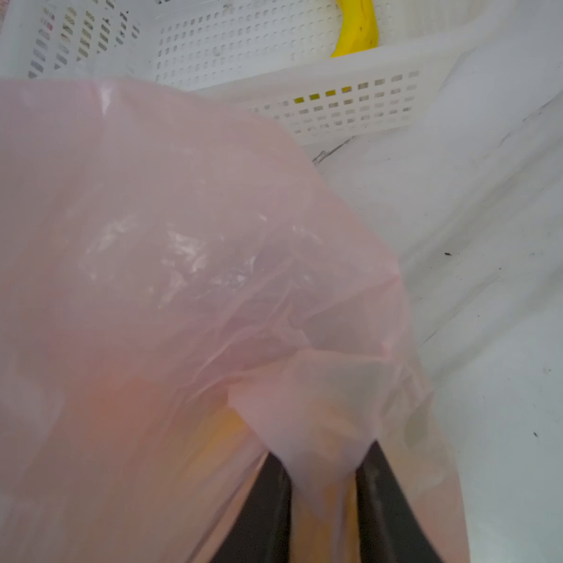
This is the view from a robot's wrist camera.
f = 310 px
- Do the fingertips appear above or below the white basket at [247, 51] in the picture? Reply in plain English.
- In the picture, the fingertips are below the white basket at [247, 51].
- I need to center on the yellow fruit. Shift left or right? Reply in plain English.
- Right, that's it.
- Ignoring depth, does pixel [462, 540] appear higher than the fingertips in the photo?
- No.
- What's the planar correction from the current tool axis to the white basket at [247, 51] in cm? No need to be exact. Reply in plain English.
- Move 8 cm to the left and 13 cm up to align with the white basket.
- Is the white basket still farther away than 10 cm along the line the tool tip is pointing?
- Yes
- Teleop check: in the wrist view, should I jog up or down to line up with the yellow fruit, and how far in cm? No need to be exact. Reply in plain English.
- Should be 13 cm up.
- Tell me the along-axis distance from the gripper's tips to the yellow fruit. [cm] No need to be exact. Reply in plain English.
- 24 cm more.
